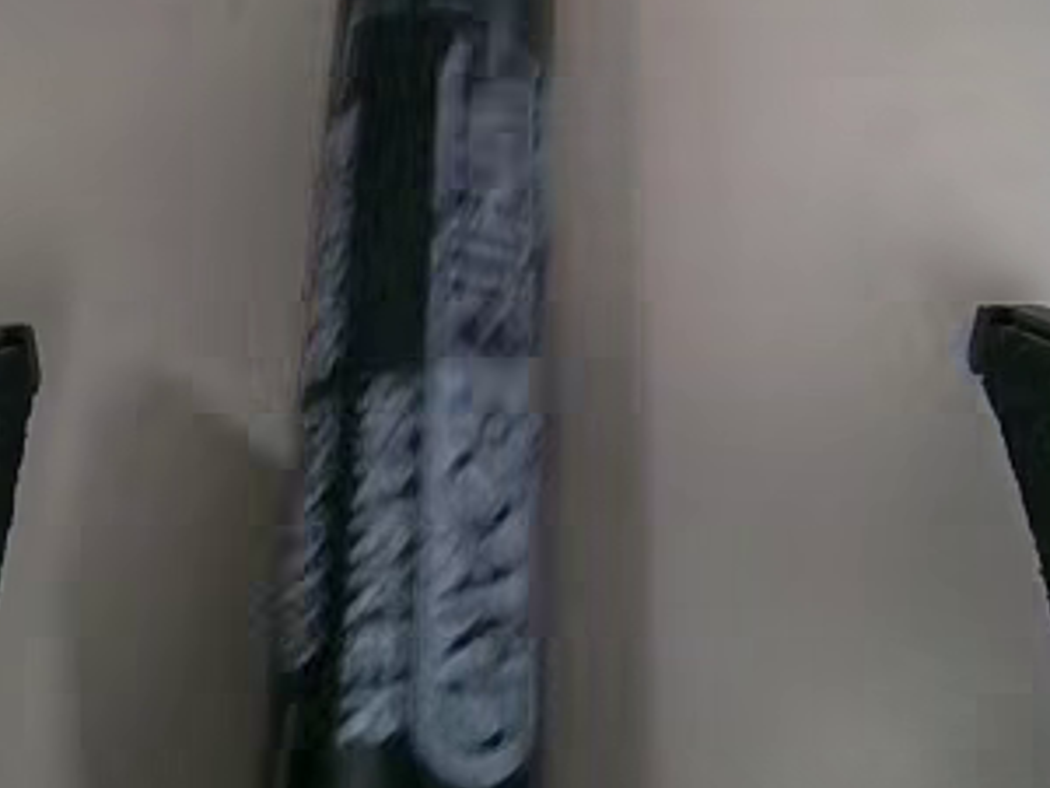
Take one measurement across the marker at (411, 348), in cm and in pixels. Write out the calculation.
True size ≈ 1.5 cm
Edges: (307, 344), (538, 354)
Size in pixels = √((538 - 307)² + (354 - 344)²) = 231 px
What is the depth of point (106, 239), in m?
0.11
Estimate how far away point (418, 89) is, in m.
0.09
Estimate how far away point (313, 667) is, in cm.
8.1
